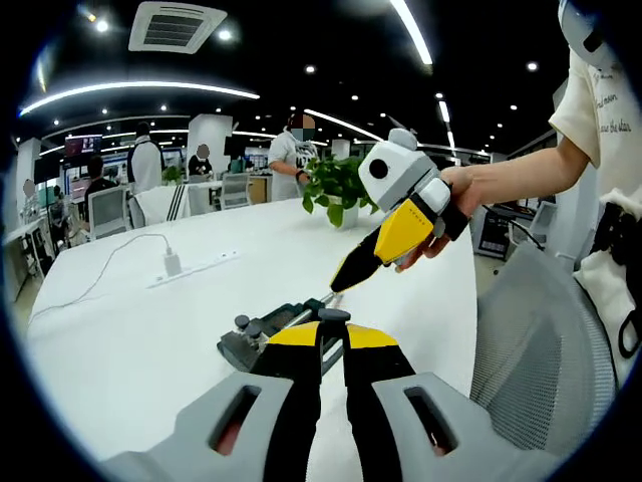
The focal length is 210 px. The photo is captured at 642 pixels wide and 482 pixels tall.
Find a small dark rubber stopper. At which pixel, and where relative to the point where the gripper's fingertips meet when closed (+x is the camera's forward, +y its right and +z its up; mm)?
(323,315), offset (-1, -6, 13)

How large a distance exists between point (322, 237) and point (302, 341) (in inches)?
25.79

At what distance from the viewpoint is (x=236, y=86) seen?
328.4 cm

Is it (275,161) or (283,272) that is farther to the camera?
(275,161)

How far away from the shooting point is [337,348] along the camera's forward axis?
263 millimetres

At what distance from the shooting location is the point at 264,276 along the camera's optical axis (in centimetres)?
45.3

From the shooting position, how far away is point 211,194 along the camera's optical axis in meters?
3.36

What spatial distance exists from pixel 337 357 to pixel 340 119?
5.71 meters

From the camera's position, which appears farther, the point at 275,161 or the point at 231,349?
the point at 275,161

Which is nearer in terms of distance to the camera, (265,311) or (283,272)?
(265,311)

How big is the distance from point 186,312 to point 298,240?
1.472 feet

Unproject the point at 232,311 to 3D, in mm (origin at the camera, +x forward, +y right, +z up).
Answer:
(323, -166, -133)

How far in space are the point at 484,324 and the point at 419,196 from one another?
0.34 m

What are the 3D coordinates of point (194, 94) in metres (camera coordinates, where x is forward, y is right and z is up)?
(3.227, -2.971, 3.083)

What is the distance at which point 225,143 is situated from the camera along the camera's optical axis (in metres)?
4.79

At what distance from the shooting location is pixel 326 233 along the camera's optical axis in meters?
0.79

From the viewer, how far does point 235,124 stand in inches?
193.79

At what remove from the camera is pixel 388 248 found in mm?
131
